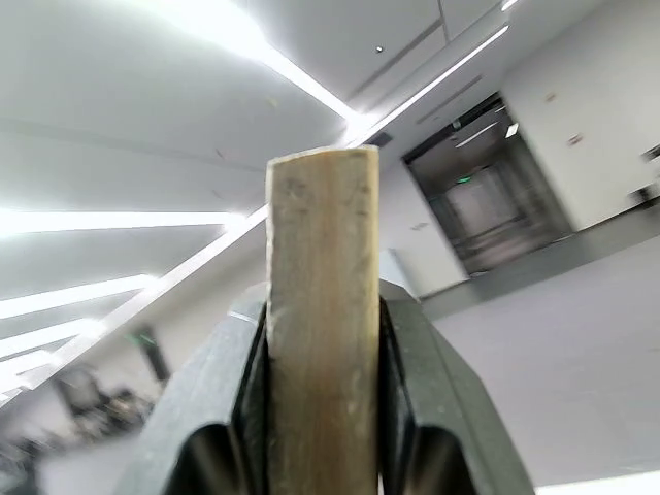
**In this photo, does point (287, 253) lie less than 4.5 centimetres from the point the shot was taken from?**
no

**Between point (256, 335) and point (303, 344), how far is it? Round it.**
approx. 1 centimetre

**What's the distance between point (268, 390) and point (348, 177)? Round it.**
approx. 5 centimetres

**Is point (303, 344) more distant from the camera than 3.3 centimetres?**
yes

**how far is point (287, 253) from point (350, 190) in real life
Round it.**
approx. 2 centimetres

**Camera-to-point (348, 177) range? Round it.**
approx. 7 centimetres

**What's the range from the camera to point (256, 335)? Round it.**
approx. 7 centimetres

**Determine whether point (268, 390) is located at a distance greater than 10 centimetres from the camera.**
no

